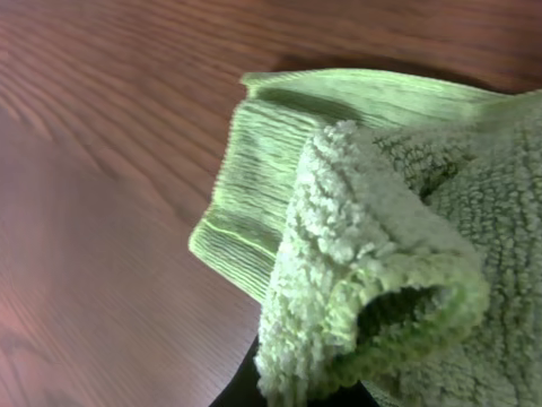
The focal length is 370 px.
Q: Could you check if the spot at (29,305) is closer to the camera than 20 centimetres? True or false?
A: False.
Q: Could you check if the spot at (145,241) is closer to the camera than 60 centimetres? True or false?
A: True.
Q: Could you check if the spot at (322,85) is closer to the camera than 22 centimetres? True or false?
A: True.
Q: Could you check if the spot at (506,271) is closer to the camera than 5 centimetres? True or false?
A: False.
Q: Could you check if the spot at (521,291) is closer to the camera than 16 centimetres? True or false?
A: True.
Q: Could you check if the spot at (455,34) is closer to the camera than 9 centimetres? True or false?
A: False.
